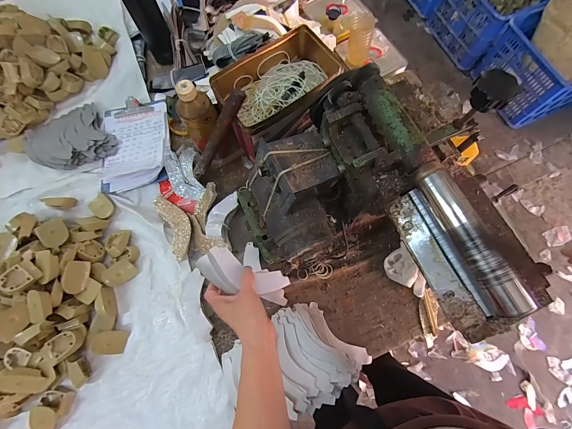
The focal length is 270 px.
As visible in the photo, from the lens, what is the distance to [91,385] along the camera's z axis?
49.5cm

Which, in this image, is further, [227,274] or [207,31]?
[207,31]

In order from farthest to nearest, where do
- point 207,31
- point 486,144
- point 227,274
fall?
point 486,144 → point 207,31 → point 227,274

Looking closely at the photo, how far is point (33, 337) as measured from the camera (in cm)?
46.8

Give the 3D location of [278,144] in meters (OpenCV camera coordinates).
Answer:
(-0.010, -0.096, 0.375)

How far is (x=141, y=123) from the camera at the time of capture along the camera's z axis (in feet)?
2.087

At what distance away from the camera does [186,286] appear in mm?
527

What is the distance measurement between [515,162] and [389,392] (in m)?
1.318

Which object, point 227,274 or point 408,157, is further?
point 227,274

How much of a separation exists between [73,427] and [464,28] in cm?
204.6

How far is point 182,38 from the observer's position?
0.662 meters

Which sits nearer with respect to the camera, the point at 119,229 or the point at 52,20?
the point at 119,229

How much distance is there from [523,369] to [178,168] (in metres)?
1.472

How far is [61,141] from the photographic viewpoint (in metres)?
0.613

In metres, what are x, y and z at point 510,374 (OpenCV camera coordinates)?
(0.900, 0.643, 1.100)

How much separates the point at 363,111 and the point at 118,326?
56.7 cm

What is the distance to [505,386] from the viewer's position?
3.591 ft

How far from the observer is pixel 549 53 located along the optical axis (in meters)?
1.232

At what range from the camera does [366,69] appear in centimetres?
36.1

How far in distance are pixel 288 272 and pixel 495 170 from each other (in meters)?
1.354

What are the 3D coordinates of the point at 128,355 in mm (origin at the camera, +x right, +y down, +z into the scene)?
(-289, 259, 504)

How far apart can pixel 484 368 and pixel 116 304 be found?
4.426 ft

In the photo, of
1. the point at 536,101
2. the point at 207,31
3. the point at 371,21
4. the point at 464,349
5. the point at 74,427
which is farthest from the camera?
the point at 536,101
